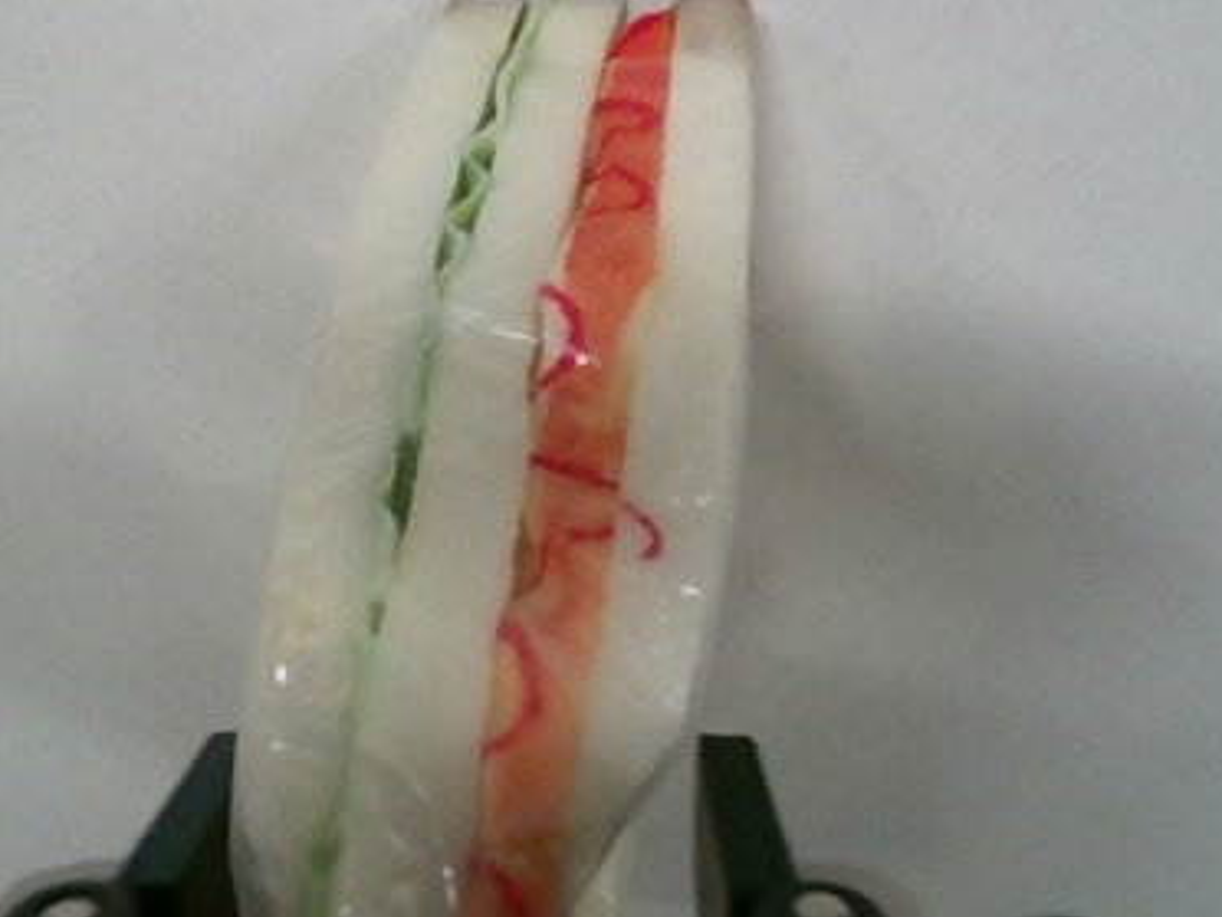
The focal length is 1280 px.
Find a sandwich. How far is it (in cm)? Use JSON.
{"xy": [510, 530], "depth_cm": 13.2}
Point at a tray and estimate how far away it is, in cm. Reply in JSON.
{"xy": [1167, 235], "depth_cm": 19.4}
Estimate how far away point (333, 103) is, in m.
0.200
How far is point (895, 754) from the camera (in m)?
0.218
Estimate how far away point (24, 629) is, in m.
0.227
